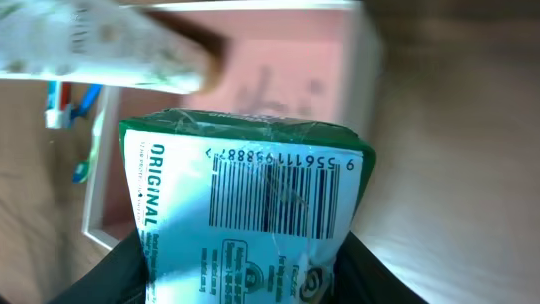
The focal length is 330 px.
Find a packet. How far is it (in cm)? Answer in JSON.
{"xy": [248, 183], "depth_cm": 6.7}
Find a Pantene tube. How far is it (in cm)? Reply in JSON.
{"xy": [23, 25], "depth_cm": 17.2}
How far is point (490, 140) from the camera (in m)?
0.20
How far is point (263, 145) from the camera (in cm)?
6.6
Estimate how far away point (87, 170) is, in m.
0.41
